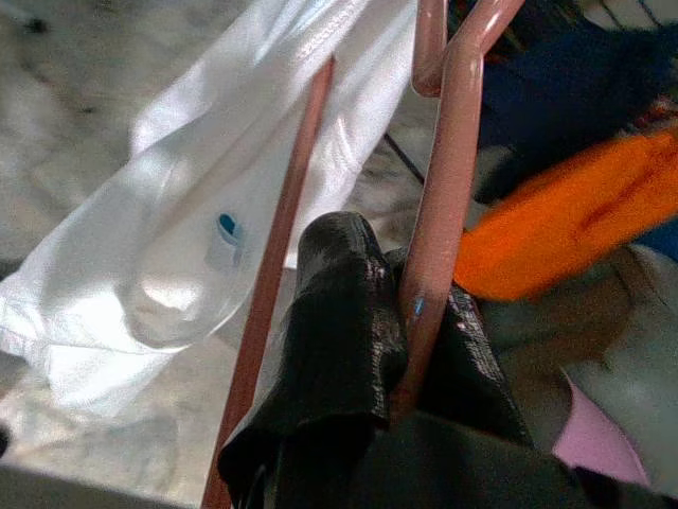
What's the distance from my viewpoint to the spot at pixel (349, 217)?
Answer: It's 80 mm away.
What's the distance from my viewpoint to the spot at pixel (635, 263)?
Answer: It's 855 mm away.
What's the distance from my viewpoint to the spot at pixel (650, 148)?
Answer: It's 583 mm away.
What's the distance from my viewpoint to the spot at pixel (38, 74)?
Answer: It's 868 mm away.
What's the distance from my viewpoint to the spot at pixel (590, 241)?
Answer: It's 819 mm away.
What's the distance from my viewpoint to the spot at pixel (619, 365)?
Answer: It's 660 mm away.
